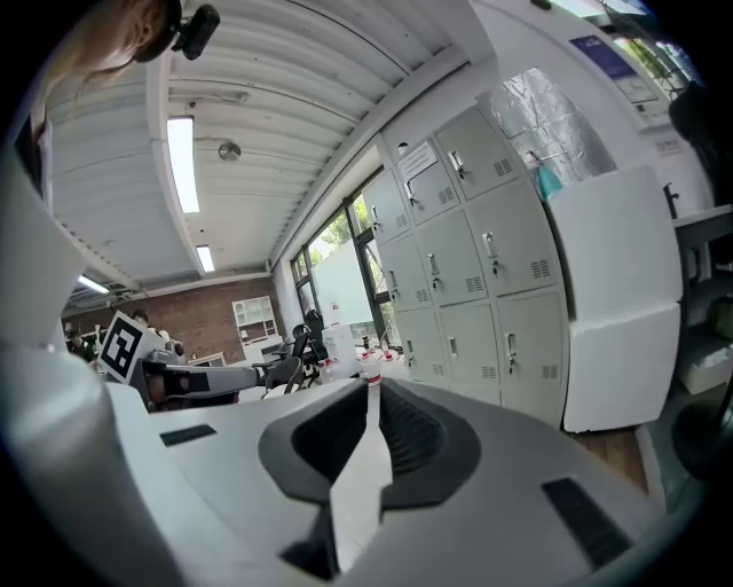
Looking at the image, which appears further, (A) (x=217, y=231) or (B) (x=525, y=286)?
(A) (x=217, y=231)

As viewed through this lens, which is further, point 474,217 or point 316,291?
point 316,291

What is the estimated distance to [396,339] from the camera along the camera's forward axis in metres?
2.19

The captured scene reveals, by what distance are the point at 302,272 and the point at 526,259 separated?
4065 millimetres

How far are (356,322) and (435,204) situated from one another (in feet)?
7.28

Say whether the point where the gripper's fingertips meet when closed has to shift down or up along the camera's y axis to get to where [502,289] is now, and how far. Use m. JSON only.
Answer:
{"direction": "up", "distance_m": 0.075}

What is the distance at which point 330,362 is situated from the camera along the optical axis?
6.499 feet

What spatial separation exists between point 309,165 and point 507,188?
7.269 ft

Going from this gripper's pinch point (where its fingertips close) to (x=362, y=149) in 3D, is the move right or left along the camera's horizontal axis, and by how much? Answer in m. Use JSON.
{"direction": "left", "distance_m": 0.088}

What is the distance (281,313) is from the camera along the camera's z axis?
463.0 cm

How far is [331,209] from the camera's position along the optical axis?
2521 mm

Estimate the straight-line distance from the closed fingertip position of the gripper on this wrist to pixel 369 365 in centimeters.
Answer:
188.0

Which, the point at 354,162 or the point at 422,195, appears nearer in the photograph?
the point at 422,195

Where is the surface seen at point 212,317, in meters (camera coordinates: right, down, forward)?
(-4.036, 0.572, 3.472)

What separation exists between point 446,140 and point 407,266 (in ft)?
2.34

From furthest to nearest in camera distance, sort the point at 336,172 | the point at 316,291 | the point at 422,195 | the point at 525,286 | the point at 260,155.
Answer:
the point at 316,291, the point at 336,172, the point at 260,155, the point at 422,195, the point at 525,286

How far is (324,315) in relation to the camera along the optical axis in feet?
7.22

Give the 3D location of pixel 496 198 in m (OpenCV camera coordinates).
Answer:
(0.531, -0.405, 0.583)

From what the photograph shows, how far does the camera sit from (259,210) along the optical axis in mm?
2318

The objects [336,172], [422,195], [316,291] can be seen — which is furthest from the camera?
[316,291]

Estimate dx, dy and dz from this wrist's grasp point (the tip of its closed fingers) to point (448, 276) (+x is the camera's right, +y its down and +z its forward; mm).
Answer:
(391, -141, 709)

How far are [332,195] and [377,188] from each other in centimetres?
143.0

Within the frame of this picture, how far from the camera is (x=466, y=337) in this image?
790mm

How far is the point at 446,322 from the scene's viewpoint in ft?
2.83

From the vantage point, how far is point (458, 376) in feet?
2.77

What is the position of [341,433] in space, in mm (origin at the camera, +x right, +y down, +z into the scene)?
(-19, 90, 93)

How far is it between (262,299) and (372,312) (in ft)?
12.06
